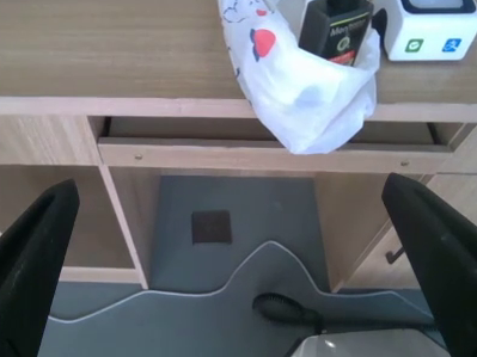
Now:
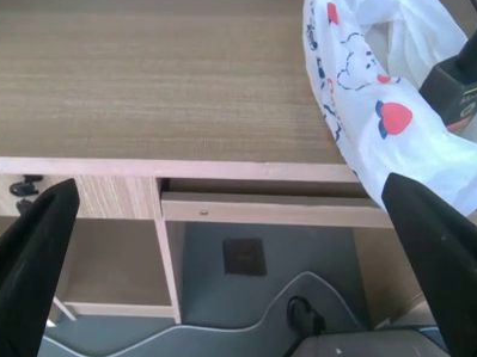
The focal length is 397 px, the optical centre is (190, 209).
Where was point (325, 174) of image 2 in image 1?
[230, 110]
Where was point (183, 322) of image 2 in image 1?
[150, 288]
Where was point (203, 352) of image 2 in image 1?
[168, 315]
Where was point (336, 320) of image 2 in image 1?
[297, 288]
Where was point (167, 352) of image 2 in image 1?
[134, 315]
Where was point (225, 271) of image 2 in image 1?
[193, 241]
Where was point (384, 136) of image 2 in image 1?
[257, 60]
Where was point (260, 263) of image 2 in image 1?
[226, 233]
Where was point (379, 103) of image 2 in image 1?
[252, 30]
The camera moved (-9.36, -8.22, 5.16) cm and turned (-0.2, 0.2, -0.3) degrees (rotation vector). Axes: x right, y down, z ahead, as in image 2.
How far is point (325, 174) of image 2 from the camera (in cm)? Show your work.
In image 1: (230, 110)
Lens distortion: small
Corrected for the turn = (230, 110) rotated by (0.2, -0.2, 0.3) degrees = (229, 109)
Disparity in x = 229 − 325 = -96 px
Pixels from centre = 229 − 190 = 39 px
Depth = (focal length × move right − pixels from centre × move ahead) / disparity = (397 × (-9.36) − 39 × 5.16) / (-96) = (-3715.92 − 201.24) / (-96) = -3917.16 / (-96) = 40.8 cm
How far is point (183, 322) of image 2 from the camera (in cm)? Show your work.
In image 1: (150, 288)
Lens distortion: small
Corrected for the turn = (150, 288) rotated by (0.2, -0.2, 0.3) degrees = (148, 286)
Disparity in y = 286 − 322 = -36 px
Pixels from centre = 286 − 209 = 77 px
Depth = (focal length × move down − pixels from centre × move ahead) / disparity = (397 × (-8.22) − 77 × 5.16) / (-36) = (-3263.34 − 397.32) / (-36) = -3660.66 / (-36) = 101.7 cm
